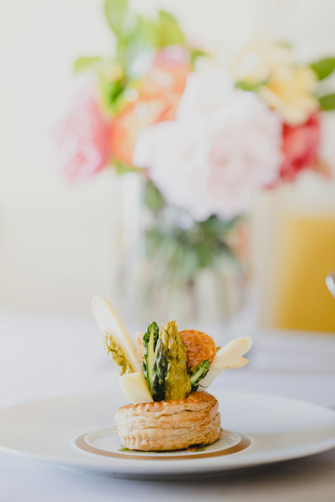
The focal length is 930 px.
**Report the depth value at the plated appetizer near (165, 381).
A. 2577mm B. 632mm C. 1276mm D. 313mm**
B

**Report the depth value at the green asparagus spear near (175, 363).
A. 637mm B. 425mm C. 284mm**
A

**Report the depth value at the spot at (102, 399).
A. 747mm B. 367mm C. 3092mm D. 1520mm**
A

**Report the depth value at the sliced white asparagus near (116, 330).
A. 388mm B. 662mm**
B

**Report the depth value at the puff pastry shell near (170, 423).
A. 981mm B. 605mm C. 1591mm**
B

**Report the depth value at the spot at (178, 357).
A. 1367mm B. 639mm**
B

